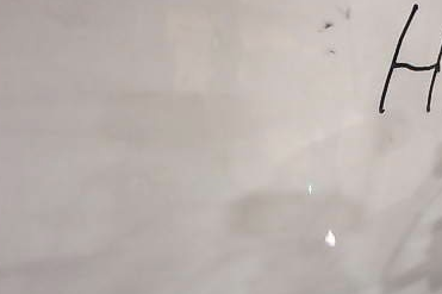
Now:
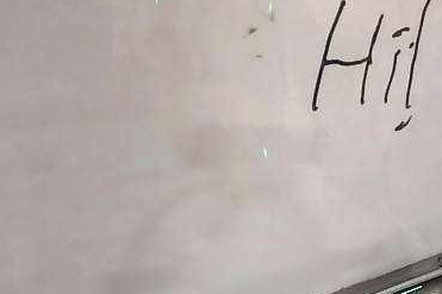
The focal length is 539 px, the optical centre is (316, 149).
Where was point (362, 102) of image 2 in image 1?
[428, 110]
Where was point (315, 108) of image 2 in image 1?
[381, 111]
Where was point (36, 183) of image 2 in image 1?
[118, 154]
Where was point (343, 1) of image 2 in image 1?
[416, 5]
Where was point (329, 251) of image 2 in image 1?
[387, 266]
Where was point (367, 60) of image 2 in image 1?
[435, 67]
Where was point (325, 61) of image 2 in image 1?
[395, 63]
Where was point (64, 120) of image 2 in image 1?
[151, 95]
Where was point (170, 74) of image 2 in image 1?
[250, 60]
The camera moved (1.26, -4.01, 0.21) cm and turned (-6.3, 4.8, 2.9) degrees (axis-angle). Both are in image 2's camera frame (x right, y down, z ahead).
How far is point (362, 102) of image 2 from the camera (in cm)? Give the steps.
In image 1: (428, 110)
Lens distortion: small
Without the rotation = (428, 110) rotated by (6.3, -4.8, -2.9) degrees = (379, 46)
Parallax in y = 46 - 102 = -56 px
Pixels from centre = 46 - 149 = -103 px
Depth = (focal length × move down - pixels from centre × move ahead) / parallax = (539 × (-4.01) - (-103) × 0.21) / (-56) = (-2161.39 - (-21.63)) / (-56) = -2139.76 / (-56) = 38.2 cm
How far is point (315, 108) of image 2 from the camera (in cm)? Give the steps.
In image 1: (381, 111)
Lens distortion: small
Without the rotation = (381, 111) rotated by (6.3, -4.8, -2.9) degrees = (333, 49)
Parallax in y = 49 - 108 = -59 px
Pixels from centre = 49 - 149 = -100 px
Depth = (focal length × move down - pixels from centre × move ahead) / parallax = (539 × (-4.01) - (-100) × 0.21) / (-59) = (-2161.39 - (-21)) / (-59) = -2140.39 / (-59) = 36.3 cm
